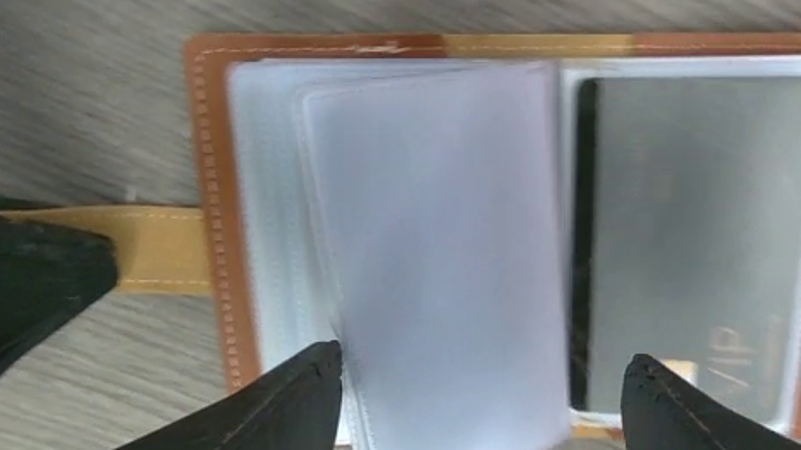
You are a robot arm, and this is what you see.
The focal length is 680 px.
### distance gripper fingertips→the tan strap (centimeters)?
8.4

